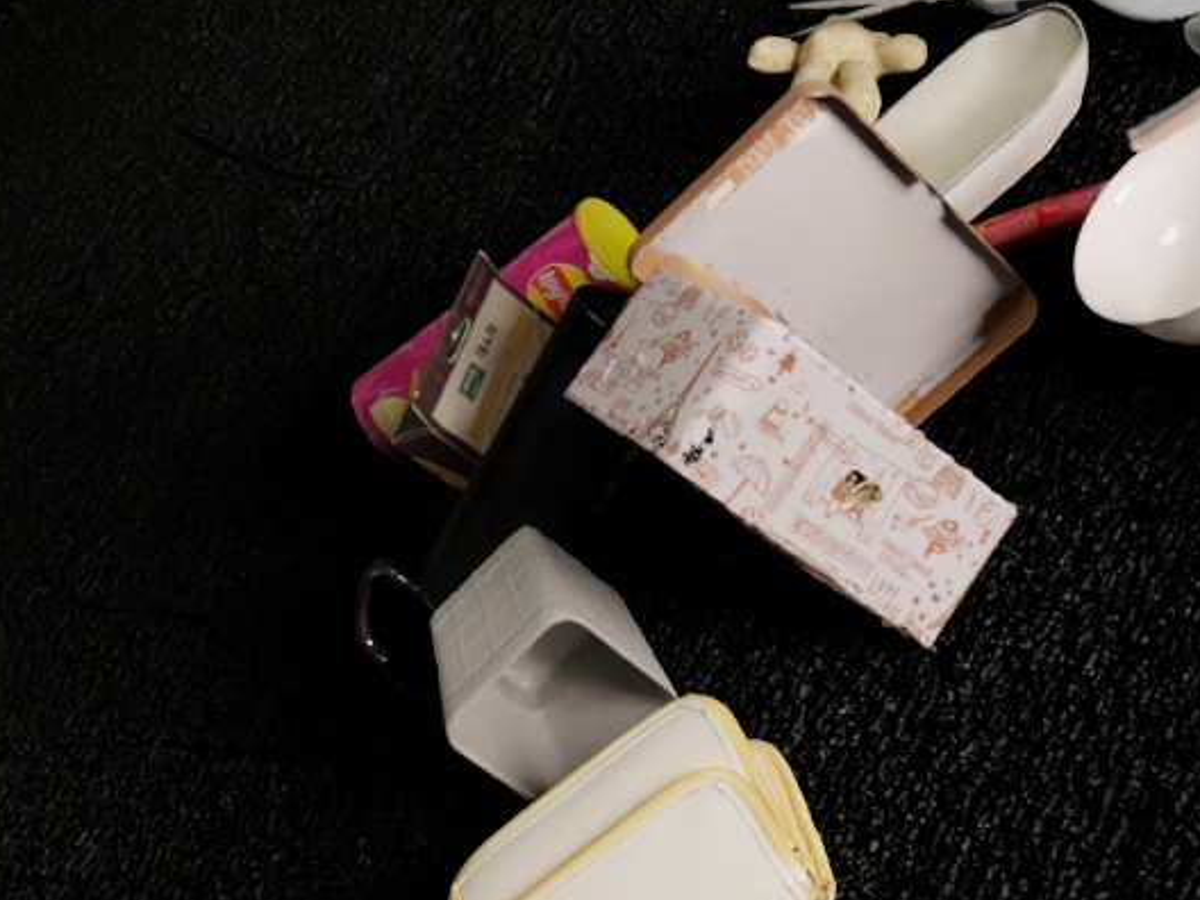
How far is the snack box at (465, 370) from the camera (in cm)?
123.2
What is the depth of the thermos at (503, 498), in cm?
112.7
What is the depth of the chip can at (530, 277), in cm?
134.1
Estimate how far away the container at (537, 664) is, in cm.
106.8
